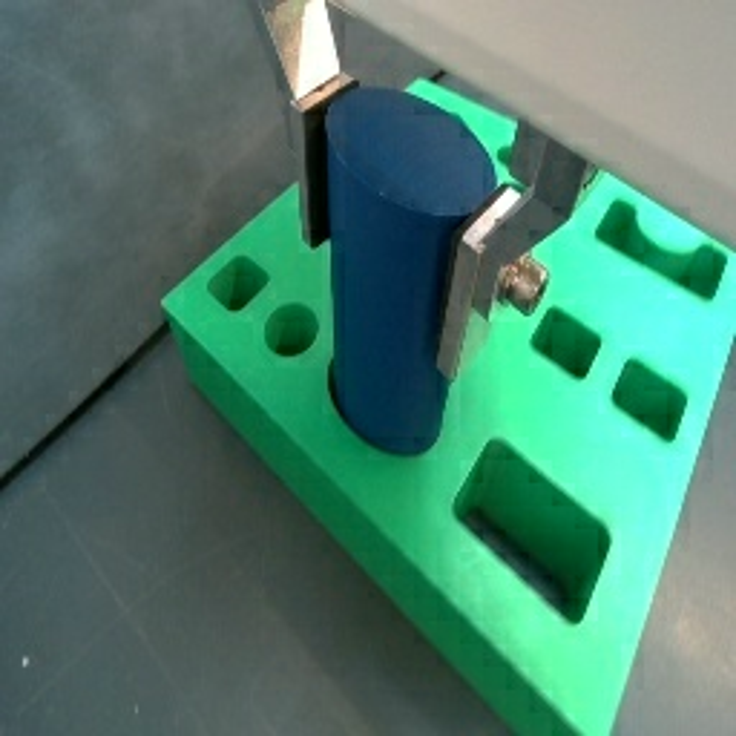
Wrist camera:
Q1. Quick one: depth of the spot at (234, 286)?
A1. The spot at (234, 286) sits about 0.251 meters away.

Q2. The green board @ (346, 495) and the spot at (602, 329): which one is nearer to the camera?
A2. The green board @ (346, 495) is in front.

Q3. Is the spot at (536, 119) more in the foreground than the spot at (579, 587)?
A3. Yes.

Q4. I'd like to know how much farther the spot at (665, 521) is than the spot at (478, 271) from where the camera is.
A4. Around 0.055 meters, I think.

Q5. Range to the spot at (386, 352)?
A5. Close to 0.144 meters.

